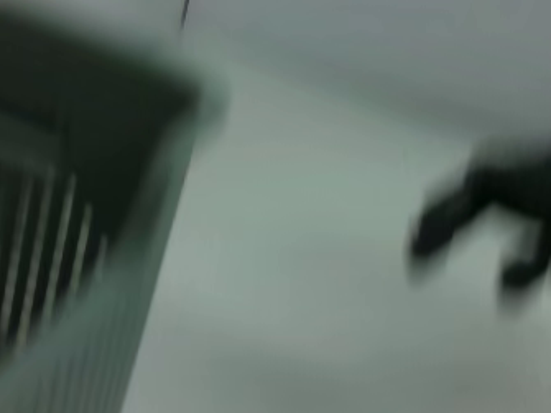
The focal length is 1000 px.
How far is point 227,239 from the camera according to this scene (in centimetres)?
65.5

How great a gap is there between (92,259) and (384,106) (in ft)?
1.715

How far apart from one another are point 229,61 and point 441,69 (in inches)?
7.68

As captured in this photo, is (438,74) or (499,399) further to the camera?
(438,74)

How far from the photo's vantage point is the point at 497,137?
2.861ft

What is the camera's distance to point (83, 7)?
2.445 feet

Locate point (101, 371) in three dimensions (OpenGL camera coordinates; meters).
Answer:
(-0.058, -0.055, -0.331)

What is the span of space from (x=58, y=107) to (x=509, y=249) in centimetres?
43.8

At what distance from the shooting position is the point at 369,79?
891 millimetres

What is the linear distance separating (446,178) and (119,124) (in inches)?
19.53

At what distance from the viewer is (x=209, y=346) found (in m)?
0.547

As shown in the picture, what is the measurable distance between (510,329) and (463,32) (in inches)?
12.06

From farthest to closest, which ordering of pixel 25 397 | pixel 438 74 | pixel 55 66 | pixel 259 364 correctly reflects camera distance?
pixel 438 74
pixel 259 364
pixel 55 66
pixel 25 397

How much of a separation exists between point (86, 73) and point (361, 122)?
0.543m

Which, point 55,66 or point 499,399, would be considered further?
point 499,399

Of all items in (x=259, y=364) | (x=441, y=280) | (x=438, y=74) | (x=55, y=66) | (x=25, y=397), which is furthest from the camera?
(x=438, y=74)

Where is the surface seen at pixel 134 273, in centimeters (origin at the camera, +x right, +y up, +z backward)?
(-4.2, -2.0, -29.8)

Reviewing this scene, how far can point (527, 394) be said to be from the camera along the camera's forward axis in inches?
22.81

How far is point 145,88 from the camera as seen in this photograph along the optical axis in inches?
14.41

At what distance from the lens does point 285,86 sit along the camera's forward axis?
3.014ft

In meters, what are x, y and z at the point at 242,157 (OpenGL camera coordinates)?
(-0.025, 0.038, -0.770)

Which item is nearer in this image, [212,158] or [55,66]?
[55,66]

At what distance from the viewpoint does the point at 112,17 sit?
31.30 inches
